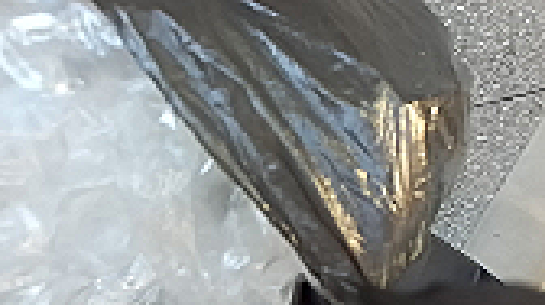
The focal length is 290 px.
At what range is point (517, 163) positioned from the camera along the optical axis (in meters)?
1.015

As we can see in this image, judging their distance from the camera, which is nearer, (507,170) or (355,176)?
(355,176)

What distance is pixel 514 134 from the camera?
3.290 feet

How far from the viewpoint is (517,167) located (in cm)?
101.5

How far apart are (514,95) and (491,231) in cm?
47.2

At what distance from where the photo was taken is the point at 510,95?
0.989 meters

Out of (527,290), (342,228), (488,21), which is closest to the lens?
(527,290)

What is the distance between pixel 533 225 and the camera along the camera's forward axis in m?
1.046

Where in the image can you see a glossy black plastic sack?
(326,121)

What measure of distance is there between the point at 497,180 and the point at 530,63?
408mm

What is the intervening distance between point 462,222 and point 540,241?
337 mm

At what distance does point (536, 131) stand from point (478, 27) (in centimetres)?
42.0

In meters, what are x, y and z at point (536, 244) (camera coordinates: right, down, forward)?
(0.950, 0.332, 1.055)

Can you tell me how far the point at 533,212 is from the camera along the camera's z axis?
1.041 m

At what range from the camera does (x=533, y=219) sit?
1043mm

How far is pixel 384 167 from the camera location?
0.405ft

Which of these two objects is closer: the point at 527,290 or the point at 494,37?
the point at 527,290

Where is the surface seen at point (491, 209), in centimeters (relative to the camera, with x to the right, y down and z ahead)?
(75.3, 19.5, 101.1)
